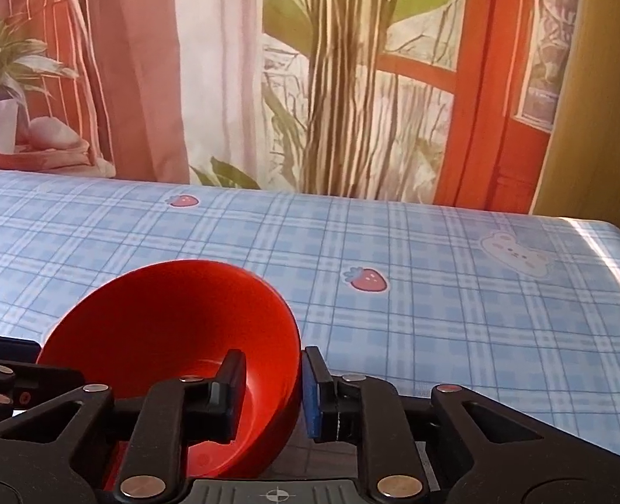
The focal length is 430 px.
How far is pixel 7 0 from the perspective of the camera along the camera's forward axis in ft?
1.286

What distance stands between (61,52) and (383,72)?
1.261 ft

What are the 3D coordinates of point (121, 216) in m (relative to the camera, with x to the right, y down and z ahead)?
(-0.167, -0.032, 0.364)

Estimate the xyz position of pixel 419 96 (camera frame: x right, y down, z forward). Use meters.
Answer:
(0.108, -0.150, 0.398)

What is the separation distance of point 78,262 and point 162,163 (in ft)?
0.806

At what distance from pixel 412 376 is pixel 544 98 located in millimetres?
303

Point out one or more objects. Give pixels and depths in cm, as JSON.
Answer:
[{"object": "red bowl", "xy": [175, 315], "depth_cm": 17.0}]

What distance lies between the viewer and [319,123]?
448 mm

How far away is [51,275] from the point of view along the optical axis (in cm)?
29.5

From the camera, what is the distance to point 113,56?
438mm

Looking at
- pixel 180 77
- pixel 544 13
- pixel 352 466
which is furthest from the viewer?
pixel 180 77

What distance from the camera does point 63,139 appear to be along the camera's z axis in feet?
1.703

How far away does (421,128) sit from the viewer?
0.414 meters

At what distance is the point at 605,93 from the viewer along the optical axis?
0.356 m

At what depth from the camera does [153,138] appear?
0.503 meters

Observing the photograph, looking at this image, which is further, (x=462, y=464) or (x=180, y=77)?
(x=180, y=77)

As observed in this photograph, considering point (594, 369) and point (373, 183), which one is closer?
point (594, 369)

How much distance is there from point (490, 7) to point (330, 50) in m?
0.162
